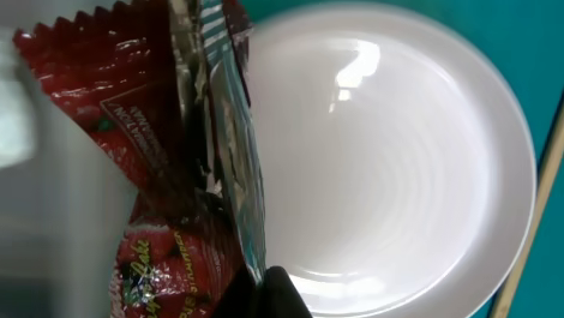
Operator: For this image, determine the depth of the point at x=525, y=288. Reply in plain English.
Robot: The point at x=525, y=288 sits about 0.233 metres away.
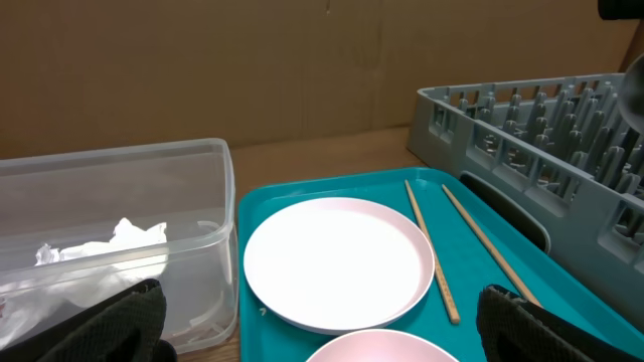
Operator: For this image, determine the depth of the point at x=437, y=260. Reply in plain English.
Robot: The point at x=437, y=260 sits about 0.339 metres away.
